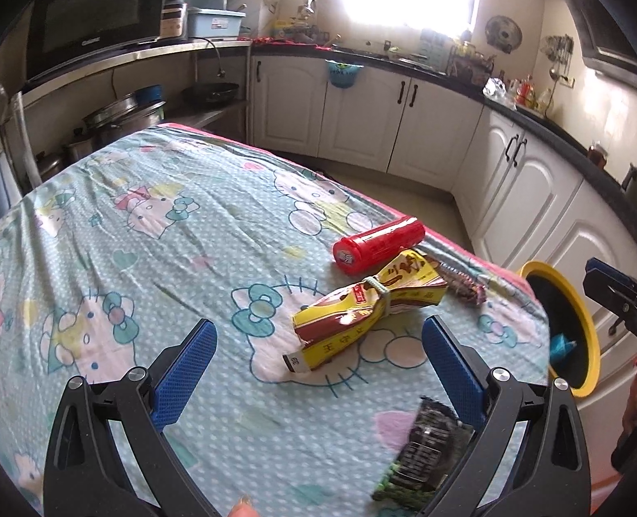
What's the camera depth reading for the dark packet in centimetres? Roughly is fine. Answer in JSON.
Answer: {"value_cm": 11}
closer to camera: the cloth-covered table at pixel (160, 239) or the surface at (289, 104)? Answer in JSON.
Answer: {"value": "cloth-covered table at pixel (160, 239)"}
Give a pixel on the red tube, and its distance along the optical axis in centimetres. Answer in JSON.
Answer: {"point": [377, 246], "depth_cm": 21}
